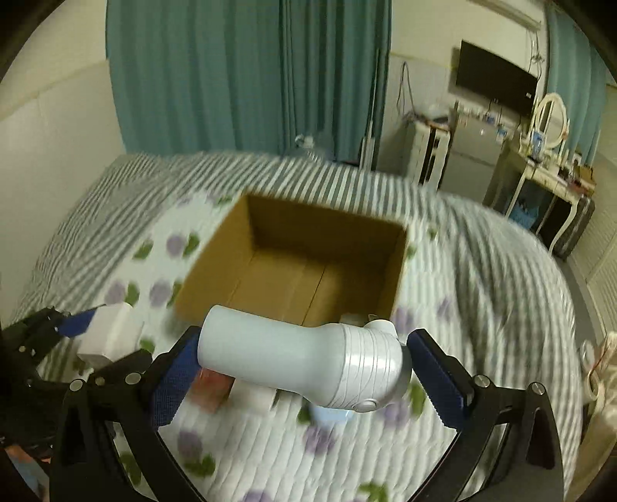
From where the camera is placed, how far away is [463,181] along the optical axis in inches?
55.99

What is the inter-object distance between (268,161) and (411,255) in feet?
1.346

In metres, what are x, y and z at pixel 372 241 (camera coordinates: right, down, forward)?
(0.083, -0.022, 0.300)

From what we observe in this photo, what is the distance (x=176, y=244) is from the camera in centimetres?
37.0

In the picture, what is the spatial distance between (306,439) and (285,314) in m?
0.167

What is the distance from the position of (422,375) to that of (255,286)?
0.937ft

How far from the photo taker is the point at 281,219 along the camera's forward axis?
0.326m

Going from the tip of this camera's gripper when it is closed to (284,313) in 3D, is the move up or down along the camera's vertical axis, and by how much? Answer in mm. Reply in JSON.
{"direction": "down", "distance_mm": 36}

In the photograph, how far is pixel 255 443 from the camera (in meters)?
0.206

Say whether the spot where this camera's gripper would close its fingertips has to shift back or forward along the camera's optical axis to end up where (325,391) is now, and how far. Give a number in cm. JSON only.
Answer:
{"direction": "back", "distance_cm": 4.3}

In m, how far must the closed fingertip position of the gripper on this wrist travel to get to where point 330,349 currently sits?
0.038

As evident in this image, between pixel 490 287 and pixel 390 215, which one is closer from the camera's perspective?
pixel 490 287

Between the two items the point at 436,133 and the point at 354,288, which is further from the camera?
the point at 436,133

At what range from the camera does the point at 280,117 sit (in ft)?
6.323

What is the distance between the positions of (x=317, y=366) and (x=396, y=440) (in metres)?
0.214

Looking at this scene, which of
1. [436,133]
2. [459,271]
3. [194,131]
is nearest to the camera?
[459,271]

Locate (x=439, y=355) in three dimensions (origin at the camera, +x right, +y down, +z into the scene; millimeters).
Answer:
(53, 39, 80)

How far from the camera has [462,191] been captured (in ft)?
4.842

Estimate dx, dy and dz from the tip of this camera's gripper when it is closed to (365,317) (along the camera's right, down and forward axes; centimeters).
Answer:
(7.5, 4.1, 17.5)

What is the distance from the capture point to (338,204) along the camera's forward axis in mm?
438

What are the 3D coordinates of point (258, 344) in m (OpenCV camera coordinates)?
(-0.021, 0.036, 0.095)

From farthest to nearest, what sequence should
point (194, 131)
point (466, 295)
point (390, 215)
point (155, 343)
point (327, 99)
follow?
1. point (327, 99)
2. point (194, 131)
3. point (390, 215)
4. point (466, 295)
5. point (155, 343)

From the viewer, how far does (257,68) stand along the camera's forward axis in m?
1.333

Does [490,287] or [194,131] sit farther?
[194,131]

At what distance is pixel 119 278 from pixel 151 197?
0.804 feet

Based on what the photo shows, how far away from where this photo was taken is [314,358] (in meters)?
0.093

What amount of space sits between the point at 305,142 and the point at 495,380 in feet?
5.114
